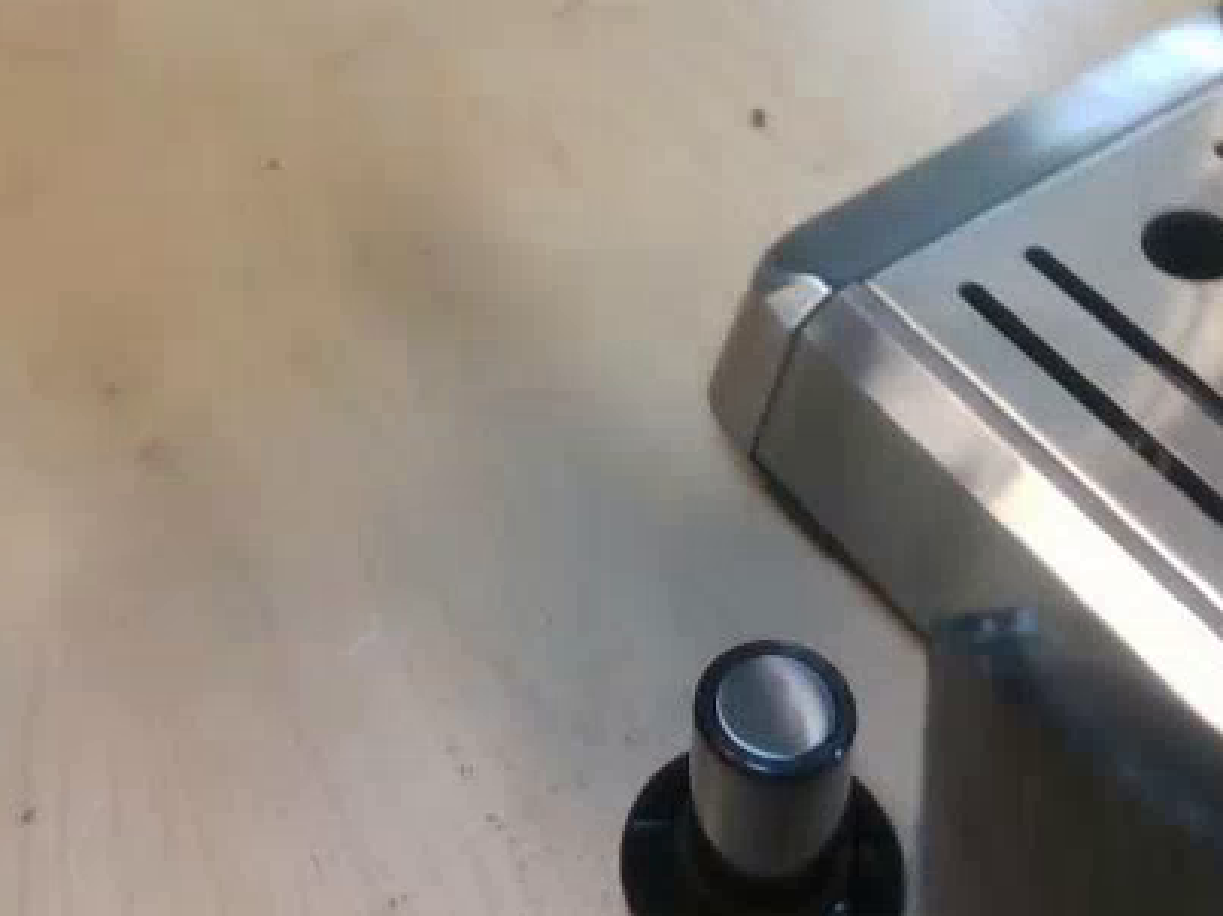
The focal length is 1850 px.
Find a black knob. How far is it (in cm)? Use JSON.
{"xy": [757, 853], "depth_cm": 30.6}
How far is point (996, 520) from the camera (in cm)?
32.7
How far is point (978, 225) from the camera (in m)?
0.36
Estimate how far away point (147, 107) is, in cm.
50.1
